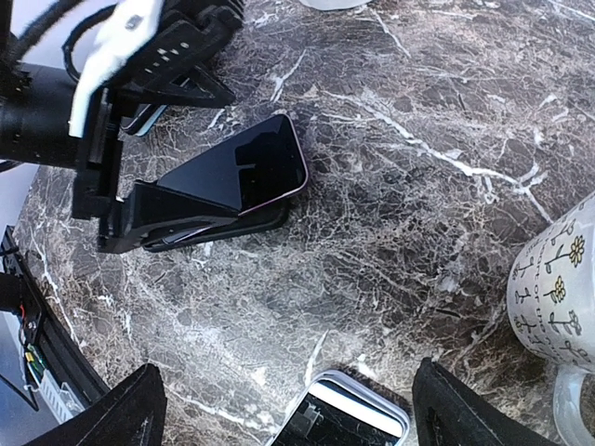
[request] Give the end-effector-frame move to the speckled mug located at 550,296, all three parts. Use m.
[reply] right 0.110 meters, up 0.016 meters, forward 0.016 meters
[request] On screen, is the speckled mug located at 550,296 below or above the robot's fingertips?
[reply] above
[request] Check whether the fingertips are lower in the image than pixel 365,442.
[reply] no
